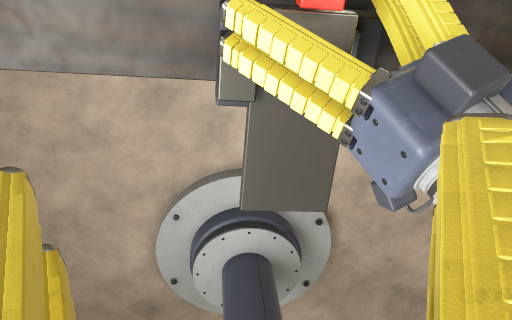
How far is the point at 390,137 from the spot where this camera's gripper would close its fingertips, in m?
0.126

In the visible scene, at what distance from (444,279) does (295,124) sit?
29.3 cm

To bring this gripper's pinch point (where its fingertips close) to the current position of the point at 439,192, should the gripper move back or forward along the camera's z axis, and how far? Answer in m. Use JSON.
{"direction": "back", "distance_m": 0.040}

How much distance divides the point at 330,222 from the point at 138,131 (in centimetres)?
65.0

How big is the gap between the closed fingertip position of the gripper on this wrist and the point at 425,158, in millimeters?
125

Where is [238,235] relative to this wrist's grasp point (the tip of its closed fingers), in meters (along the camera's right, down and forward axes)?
(-0.043, 0.195, 1.099)

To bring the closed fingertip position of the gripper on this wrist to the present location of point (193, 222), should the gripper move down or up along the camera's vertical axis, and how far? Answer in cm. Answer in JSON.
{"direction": "down", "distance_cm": 17.0}

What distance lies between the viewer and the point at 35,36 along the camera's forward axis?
37.1cm

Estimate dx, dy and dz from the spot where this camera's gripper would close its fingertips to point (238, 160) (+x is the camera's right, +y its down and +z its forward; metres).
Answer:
(-0.045, -0.011, 1.148)

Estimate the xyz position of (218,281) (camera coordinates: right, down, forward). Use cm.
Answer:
(-10.9, 35.3, 131.7)

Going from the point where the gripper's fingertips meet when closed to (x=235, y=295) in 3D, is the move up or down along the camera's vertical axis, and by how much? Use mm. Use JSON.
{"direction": "down", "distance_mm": 331}

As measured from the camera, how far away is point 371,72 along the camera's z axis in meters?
0.259

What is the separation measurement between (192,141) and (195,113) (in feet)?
0.275

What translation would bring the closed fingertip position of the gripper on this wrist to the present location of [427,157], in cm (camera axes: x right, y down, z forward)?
(9.2, -1.4, 8.4)

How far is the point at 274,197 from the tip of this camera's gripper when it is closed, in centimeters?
25.5

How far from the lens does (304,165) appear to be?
387 mm

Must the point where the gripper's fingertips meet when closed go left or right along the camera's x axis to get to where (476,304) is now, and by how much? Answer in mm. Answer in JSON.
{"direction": "right", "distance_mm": 40}

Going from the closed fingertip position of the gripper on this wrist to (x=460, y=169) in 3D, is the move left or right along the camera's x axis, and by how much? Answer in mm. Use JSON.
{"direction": "right", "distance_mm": 54}

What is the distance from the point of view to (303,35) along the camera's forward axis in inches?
10.58

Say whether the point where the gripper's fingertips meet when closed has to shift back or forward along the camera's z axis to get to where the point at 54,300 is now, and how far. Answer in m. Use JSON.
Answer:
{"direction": "back", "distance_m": 0.019}
